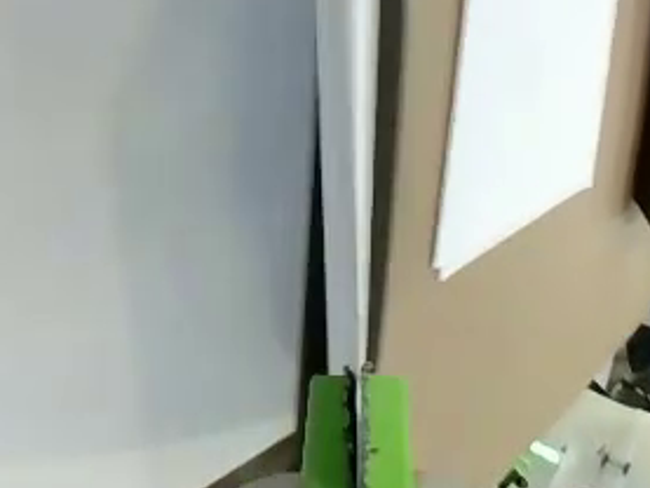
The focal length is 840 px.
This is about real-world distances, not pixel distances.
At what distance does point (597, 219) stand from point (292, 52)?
1.383ft

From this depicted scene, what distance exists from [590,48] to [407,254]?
22.4 cm

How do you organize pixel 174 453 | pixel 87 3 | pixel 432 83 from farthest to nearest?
pixel 432 83 → pixel 174 453 → pixel 87 3

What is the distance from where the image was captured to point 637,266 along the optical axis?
0.79m

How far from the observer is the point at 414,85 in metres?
0.37

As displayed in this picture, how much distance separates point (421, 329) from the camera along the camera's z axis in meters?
0.44

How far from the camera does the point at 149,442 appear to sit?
29.6cm

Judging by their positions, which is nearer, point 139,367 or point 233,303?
point 139,367

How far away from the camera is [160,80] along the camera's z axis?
25.0 centimetres

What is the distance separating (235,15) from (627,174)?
1.643 feet

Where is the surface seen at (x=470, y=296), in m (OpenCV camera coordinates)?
(0.084, 0.031, 0.485)

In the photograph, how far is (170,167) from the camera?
0.26 m

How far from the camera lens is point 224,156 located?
0.926 feet

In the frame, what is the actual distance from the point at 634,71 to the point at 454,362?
11.43 inches

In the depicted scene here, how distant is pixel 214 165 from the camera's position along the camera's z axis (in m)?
0.28

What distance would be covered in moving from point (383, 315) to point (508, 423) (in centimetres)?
25.8

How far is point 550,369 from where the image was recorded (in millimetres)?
656

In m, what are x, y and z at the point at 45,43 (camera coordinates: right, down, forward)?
(-0.075, -0.053, 0.213)

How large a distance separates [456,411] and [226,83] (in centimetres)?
31.9

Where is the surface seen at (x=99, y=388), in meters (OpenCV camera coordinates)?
(-0.074, 0.048, 0.268)

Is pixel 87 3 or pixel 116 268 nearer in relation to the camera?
pixel 87 3

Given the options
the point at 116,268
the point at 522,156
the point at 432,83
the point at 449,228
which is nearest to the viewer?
the point at 116,268

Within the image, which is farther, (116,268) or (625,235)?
(625,235)
